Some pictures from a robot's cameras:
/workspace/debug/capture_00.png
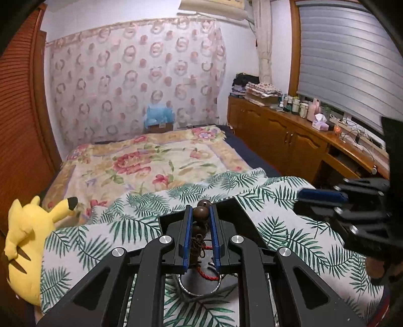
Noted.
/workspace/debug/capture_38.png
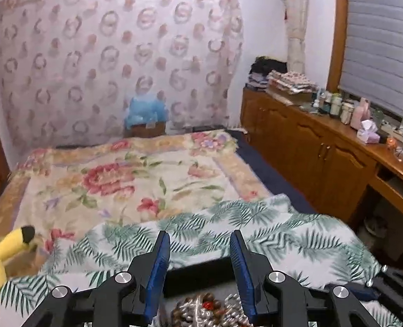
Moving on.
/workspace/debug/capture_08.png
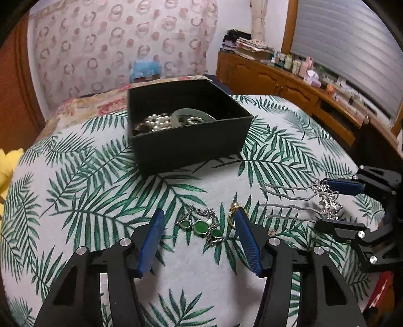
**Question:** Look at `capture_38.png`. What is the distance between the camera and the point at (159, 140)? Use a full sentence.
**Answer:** The distance between the lens and the point at (159, 140) is 132.8 cm.

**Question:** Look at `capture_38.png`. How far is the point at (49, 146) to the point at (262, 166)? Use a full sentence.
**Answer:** A straight line from the point at (49, 146) to the point at (262, 166) would be 185.6 cm long.

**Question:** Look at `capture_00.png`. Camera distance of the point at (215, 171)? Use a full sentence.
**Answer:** Looking through the camera, the point at (215, 171) is about 89.9 cm away.

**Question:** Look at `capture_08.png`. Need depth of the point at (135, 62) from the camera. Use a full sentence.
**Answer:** The z-distance from the camera to the point at (135, 62) is 149.3 cm.

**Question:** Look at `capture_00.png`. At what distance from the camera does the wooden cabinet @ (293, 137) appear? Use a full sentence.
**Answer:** The camera sees the wooden cabinet @ (293, 137) at a depth of 120.8 cm.

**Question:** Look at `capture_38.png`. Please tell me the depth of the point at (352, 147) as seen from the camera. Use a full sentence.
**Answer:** The distance from the camera to the point at (352, 147) is 109.2 cm.

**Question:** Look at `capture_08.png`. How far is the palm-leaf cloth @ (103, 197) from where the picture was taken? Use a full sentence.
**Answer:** The palm-leaf cloth @ (103, 197) appears at a camera distance of 14.2 cm.

